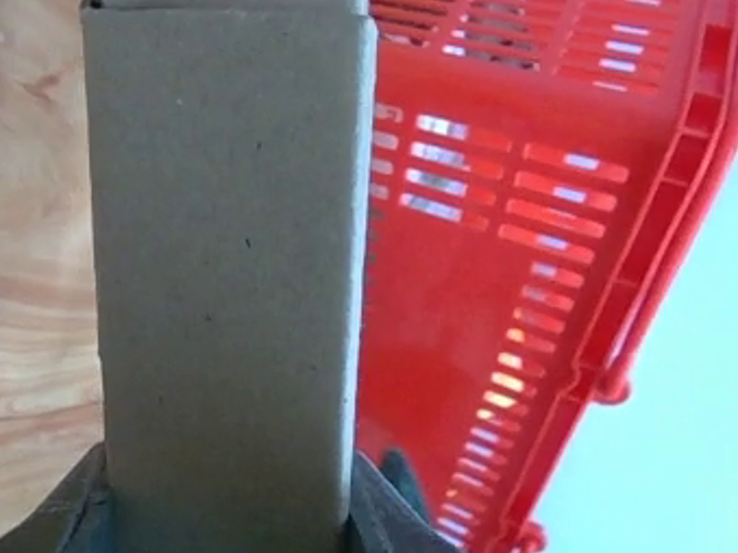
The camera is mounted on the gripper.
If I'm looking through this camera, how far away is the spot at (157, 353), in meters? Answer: Roughly 0.109 m
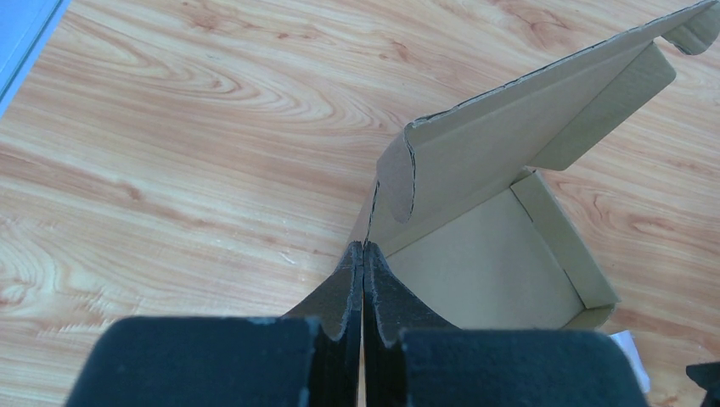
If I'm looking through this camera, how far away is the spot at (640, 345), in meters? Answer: Roughly 0.326 m
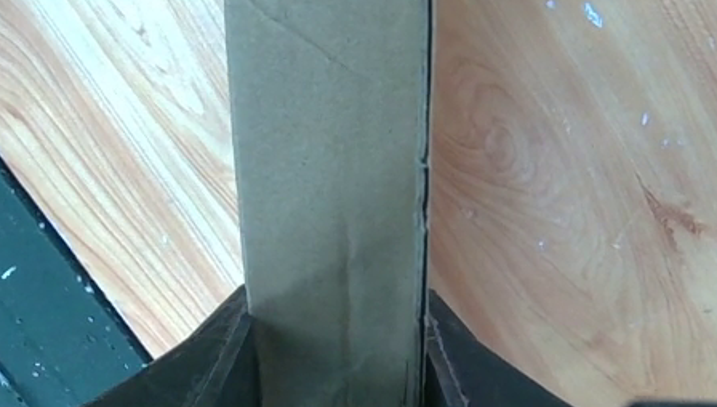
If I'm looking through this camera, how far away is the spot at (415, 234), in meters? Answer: Roughly 0.110 m
